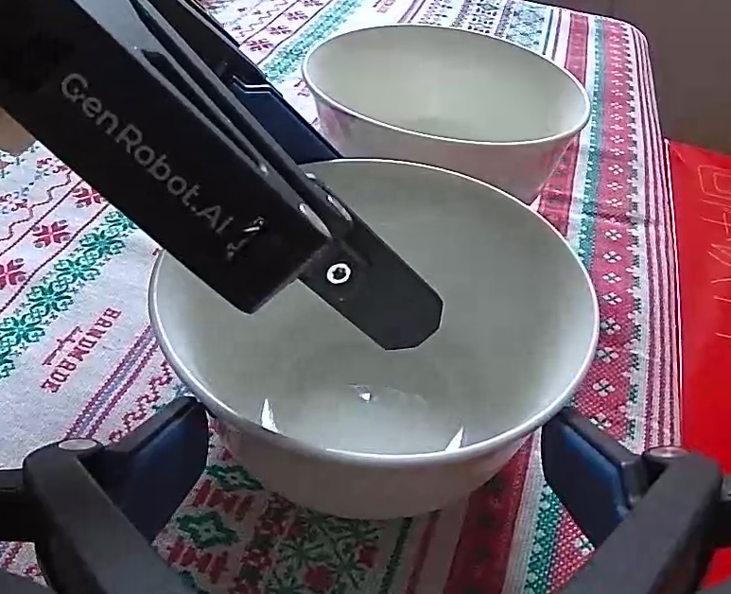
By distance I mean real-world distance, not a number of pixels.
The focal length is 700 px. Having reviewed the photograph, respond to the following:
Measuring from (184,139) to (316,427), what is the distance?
9.2 centimetres

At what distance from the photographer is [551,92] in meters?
0.280

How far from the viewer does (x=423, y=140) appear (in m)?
0.223

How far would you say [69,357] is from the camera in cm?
21.7

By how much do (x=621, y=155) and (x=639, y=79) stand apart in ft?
0.364

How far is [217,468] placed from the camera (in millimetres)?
188

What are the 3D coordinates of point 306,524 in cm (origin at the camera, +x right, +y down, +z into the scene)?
(-1.5, 6.0, 17.8)

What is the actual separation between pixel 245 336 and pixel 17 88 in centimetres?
9.1

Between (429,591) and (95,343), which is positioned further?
(95,343)

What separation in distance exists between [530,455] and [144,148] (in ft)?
0.470

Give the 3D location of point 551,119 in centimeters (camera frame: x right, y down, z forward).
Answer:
(7.6, -7.2, 27.4)

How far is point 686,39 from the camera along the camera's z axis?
978mm

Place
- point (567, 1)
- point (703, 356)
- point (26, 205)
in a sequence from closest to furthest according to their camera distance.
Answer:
point (703, 356)
point (26, 205)
point (567, 1)

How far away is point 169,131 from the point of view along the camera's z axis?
9.6 centimetres

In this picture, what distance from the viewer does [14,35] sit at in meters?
0.084

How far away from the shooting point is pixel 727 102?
1.021m

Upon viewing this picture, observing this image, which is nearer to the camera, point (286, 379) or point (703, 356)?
point (286, 379)

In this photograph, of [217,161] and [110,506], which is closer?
[110,506]

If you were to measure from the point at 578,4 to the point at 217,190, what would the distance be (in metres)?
1.055

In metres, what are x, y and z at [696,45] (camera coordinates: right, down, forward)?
(0.525, -0.391, 0.979)

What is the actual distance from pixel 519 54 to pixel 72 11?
0.809ft

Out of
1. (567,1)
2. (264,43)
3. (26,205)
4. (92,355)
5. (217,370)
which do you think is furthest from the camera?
(567,1)

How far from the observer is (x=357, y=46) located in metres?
0.293
